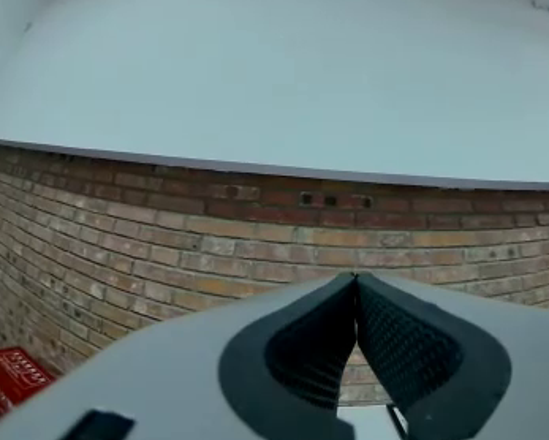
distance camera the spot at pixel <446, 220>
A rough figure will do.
It's roughly 25 inches from the lens.
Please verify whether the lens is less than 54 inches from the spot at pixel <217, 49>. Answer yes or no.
Yes
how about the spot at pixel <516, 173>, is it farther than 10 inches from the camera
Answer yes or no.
Yes
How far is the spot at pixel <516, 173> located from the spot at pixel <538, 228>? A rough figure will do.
Roughly 12 inches in a straight line.
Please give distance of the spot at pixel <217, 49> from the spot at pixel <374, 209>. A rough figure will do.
Just about 31 inches.
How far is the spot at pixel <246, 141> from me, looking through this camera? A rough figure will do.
It's roughly 26 inches from the lens.
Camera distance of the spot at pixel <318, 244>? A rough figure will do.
It's roughly 28 inches from the lens.
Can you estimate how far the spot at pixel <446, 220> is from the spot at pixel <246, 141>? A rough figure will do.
Straight line: 26 inches.
